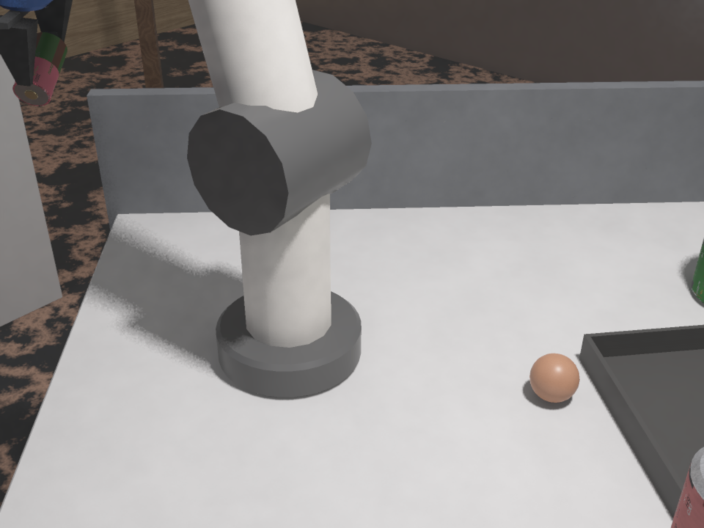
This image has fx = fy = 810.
spatial distance the battery at x=43, y=70 to the ball at x=554, y=378 (centimetres) ... 51.9
spatial distance point x=5, y=422 to point x=605, y=337 (centimetres) ... 142.0
spatial distance point x=411, y=81 to point x=571, y=334 (centimetres) ... 292.0
spatial distance point x=357, y=353 to point x=252, y=251 (centimetres) ... 13.4
